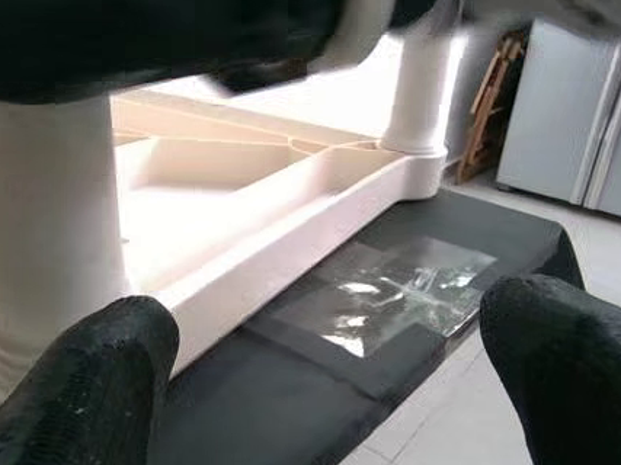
Input: Say which is more distant from the camera: the surface at x=279, y=387 or the surface at x=585, y=433.
Output: surface at x=279, y=387
Input: how far the surface at x=380, y=316 from the surface at x=585, y=433
(Unit: inches) Digits only.
Output: 10.7
Input: What's the depth of the surface at x=581, y=332 in this frame in inches? Digits only.
Output: 3.0
Input: What's the range from the camera to the surface at x=380, y=316 in inches? Digits only.
Output: 13.4
Input: What's the length of the vector from the surface at x=279, y=387 to the surface at x=581, y=332 in inches? Digits only.
Output: 8.4
